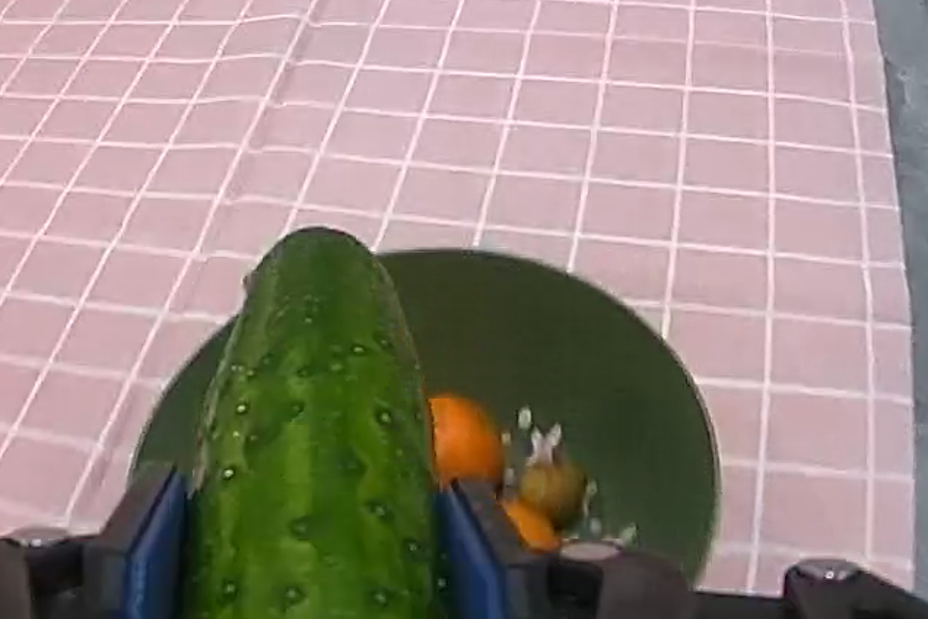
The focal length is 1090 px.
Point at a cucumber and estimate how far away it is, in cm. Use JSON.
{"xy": [318, 510], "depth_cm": 12.3}
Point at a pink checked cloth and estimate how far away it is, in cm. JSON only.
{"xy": [450, 13], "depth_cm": 64.7}
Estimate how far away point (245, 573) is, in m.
0.113
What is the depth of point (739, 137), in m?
0.536
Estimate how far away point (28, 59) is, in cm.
69.9
